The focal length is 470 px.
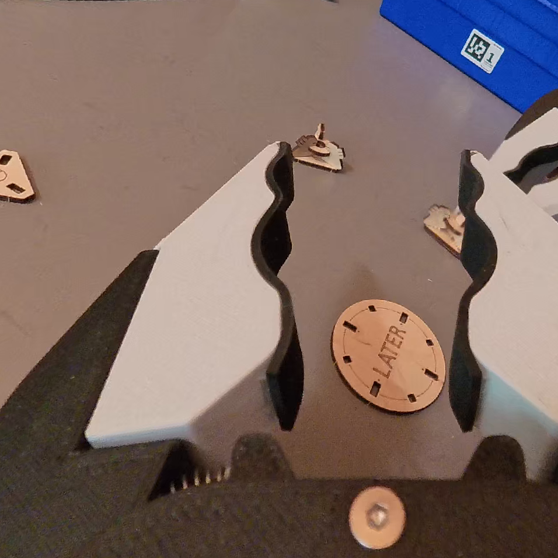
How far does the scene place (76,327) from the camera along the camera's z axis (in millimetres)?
90

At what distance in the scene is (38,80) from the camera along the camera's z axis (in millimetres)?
259

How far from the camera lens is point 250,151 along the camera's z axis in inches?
10.63

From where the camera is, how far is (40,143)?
0.233 meters

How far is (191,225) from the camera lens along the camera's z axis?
0.348ft

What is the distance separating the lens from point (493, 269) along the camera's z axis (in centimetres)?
8.5

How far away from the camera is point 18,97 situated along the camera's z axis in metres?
0.248

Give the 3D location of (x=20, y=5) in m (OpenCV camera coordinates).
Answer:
(-0.150, -0.167, 0.298)

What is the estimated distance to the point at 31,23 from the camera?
11.40 inches

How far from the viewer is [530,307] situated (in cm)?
7.5
